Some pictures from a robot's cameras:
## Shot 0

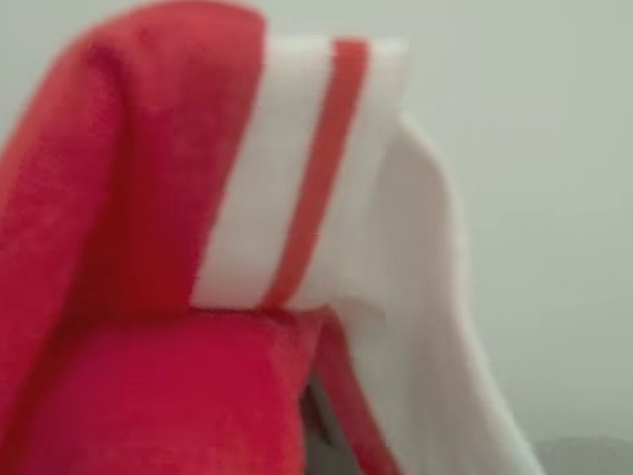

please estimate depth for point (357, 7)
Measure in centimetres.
68.3
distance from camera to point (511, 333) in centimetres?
71.9
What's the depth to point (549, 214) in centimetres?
68.3
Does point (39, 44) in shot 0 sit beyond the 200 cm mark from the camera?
No.
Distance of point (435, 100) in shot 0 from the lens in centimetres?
68.4
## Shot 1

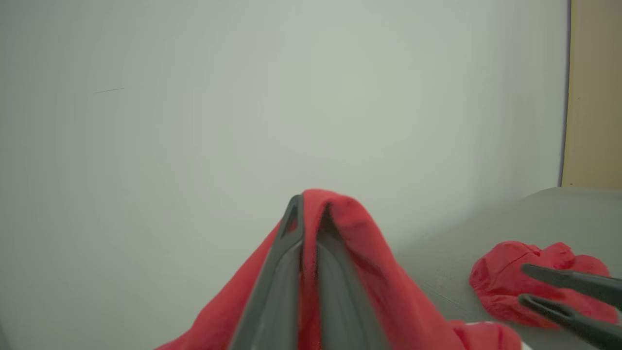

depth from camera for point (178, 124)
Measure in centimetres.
60.3
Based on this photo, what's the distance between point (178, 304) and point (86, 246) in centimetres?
28.1
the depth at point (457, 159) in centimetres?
103.1
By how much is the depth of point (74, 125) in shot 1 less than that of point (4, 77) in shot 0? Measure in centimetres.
28.1
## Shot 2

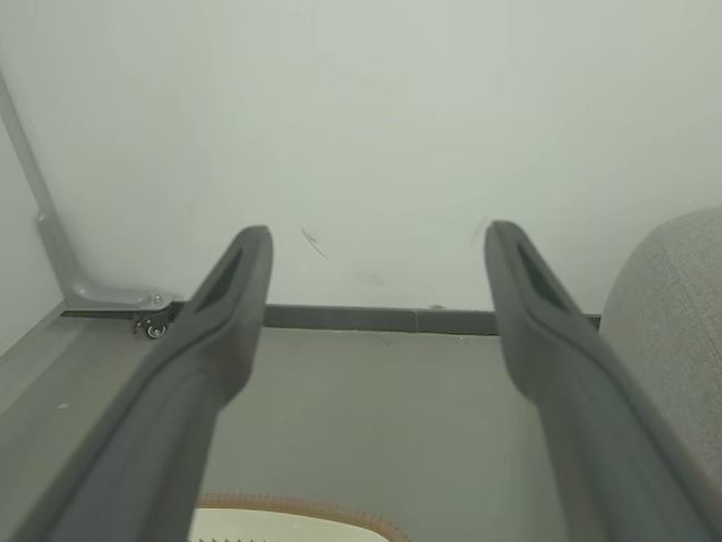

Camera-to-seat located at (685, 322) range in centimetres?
39.5
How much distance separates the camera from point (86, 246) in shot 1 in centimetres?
56.3
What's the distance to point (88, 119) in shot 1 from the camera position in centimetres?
52.3
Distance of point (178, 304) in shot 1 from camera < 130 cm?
Yes.
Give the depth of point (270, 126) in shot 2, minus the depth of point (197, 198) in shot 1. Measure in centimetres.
14.8
